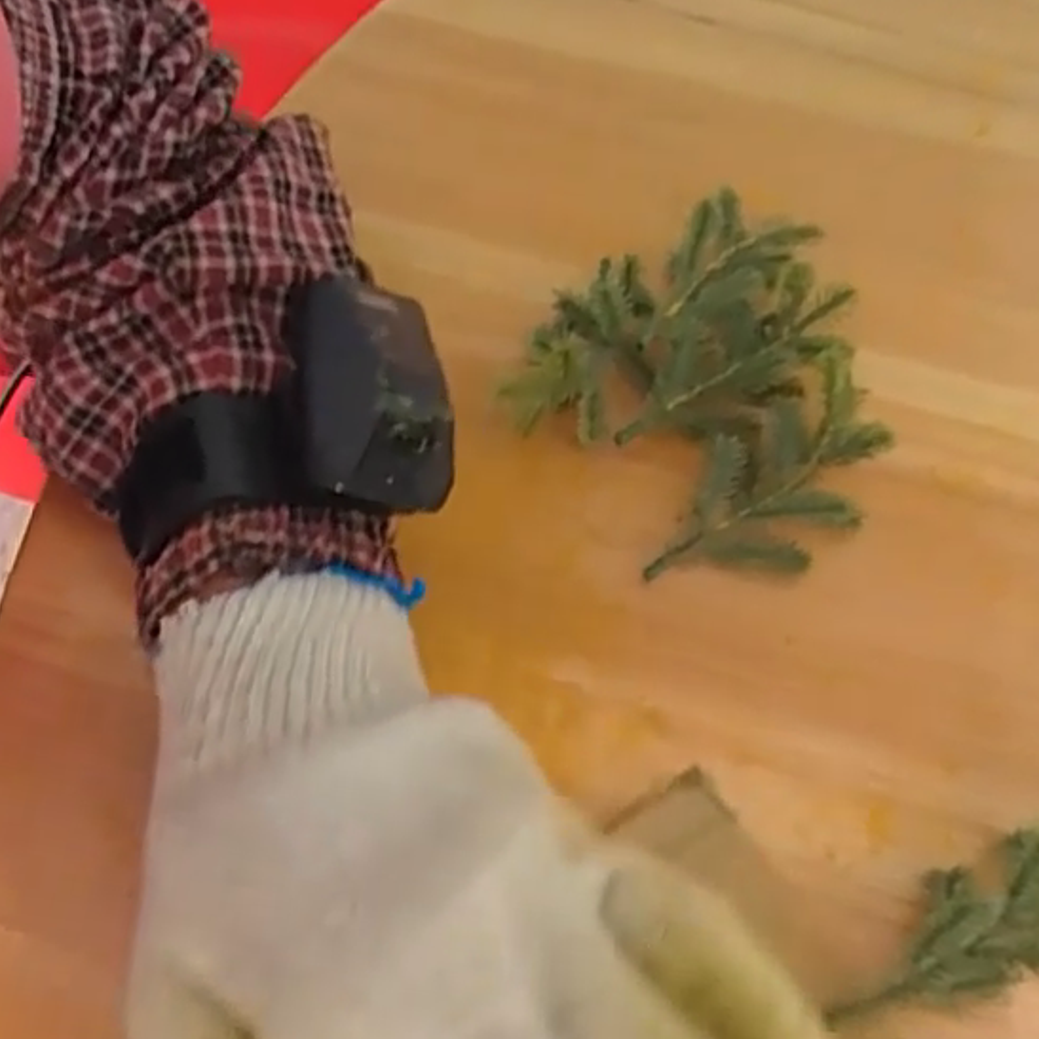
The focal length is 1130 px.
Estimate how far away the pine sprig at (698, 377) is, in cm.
34.7
